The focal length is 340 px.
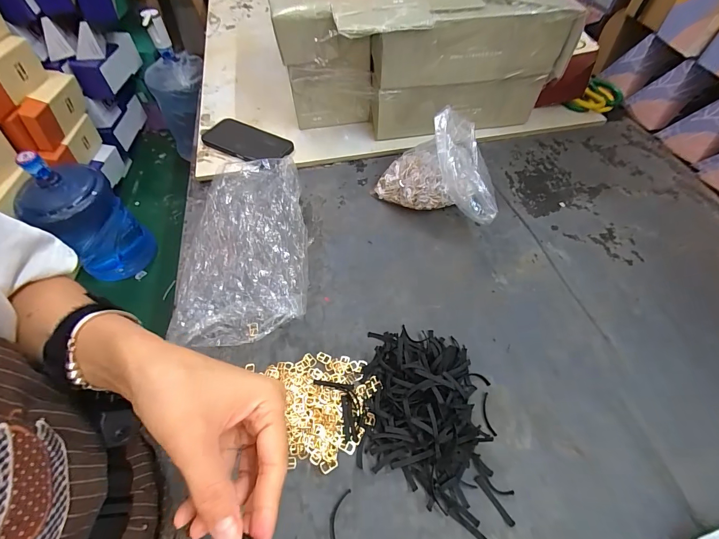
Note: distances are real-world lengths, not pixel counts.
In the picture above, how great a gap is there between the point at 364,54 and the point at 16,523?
0.658 m

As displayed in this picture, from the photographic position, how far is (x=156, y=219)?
1.543 m

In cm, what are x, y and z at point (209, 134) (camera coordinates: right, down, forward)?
(-28.0, -25.3, 62.9)

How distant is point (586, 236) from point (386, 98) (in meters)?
0.393

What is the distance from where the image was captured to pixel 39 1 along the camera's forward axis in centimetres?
119.1

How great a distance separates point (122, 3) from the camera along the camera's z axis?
1.652m

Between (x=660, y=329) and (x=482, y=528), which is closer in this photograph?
(x=482, y=528)

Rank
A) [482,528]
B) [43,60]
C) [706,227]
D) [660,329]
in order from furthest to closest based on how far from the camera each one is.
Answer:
[43,60] → [706,227] → [660,329] → [482,528]

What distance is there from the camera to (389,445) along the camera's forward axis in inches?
14.17

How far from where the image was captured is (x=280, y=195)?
19.44 inches

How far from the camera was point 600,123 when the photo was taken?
0.673 meters

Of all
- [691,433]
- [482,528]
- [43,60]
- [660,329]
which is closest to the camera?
[482,528]

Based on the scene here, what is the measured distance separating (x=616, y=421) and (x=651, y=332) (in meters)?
0.142

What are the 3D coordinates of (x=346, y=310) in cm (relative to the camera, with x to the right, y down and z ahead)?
(-1.8, 5.7, 46.4)

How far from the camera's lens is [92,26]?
4.151ft

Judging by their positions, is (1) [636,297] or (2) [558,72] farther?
(2) [558,72]

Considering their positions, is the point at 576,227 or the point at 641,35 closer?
the point at 576,227

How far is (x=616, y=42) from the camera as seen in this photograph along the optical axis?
687 mm

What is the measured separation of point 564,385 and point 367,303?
0.865ft

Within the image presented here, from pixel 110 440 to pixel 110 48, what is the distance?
183.4cm

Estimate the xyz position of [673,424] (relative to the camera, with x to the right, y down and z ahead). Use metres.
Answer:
(0.359, 0.178, 0.383)

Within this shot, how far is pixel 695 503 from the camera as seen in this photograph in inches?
13.45

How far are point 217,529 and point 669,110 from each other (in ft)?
2.931
